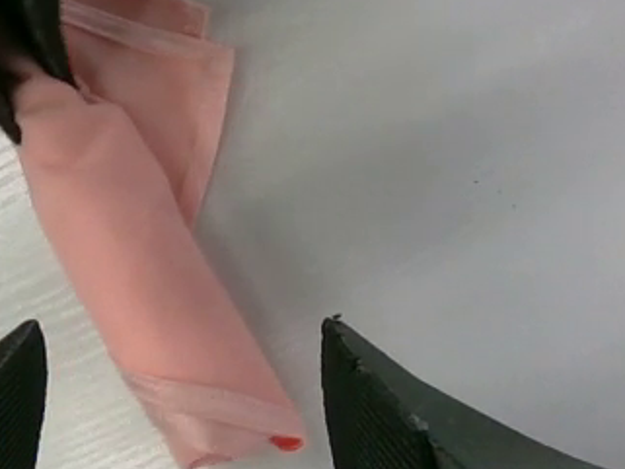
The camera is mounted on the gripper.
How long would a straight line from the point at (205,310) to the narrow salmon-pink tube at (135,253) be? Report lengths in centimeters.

Around 2.6 centimeters.

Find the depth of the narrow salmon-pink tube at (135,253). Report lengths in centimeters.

Around 21.7 centimeters.

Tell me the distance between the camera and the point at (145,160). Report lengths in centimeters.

Around 23.0 centimeters.

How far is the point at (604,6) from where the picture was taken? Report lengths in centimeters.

Around 25.9 centimeters.

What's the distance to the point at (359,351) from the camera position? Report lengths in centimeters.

Around 13.3 centimeters.

